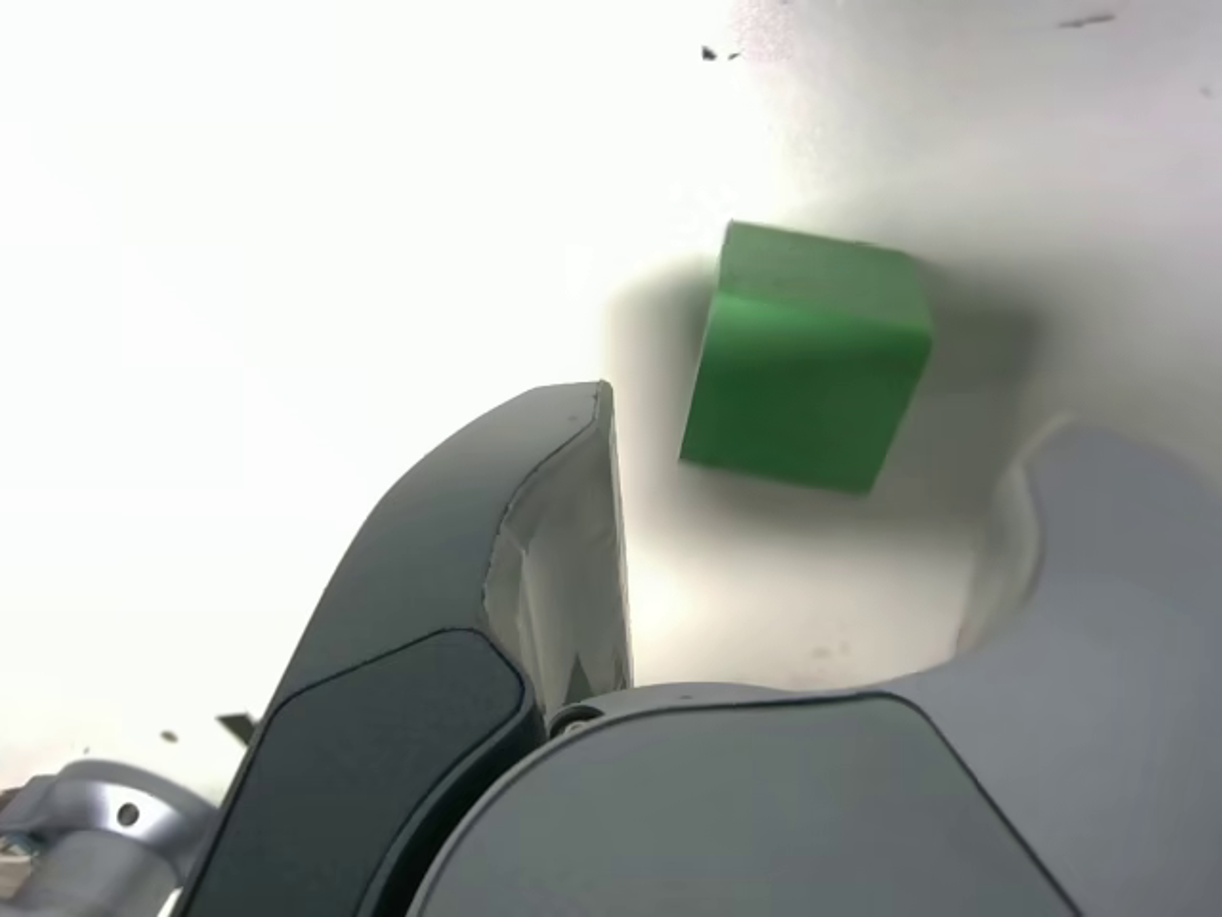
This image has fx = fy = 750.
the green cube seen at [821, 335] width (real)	3.9 cm
